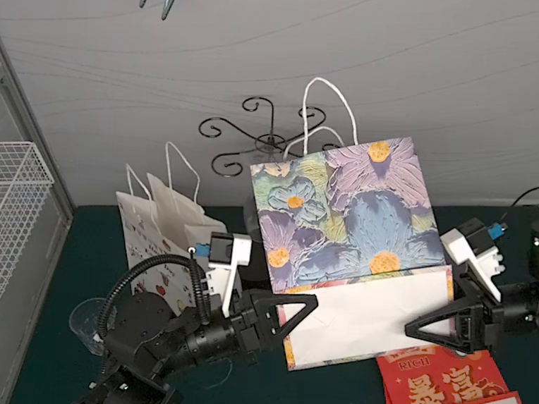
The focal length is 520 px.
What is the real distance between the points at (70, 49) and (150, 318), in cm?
68.1
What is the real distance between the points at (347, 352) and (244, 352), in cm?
13.7
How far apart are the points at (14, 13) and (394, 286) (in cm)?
82.7
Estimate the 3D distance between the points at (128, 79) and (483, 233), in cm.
76.7
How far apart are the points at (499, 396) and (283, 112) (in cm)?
63.4
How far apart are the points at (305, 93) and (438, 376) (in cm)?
58.1
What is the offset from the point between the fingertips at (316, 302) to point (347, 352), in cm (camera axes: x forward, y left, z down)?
1.4, -3.9, 6.3
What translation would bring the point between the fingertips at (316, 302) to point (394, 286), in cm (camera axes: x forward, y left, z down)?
-1.2, -9.1, -2.0
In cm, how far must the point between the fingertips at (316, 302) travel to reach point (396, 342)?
10.7
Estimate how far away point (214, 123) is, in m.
0.905
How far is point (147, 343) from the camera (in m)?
0.512
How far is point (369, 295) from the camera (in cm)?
61.2
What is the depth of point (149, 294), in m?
0.533
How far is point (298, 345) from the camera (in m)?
0.623
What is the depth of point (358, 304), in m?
0.615
